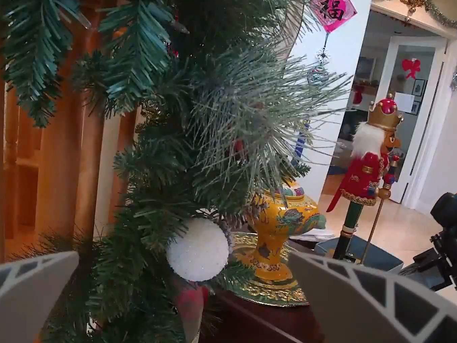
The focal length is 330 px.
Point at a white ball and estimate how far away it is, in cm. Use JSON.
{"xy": [197, 253], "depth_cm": 34.0}
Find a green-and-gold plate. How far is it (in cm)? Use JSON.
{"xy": [283, 292], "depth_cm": 57.0}
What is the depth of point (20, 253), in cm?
38.7
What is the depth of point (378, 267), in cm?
149.9
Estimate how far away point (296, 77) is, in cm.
25.9
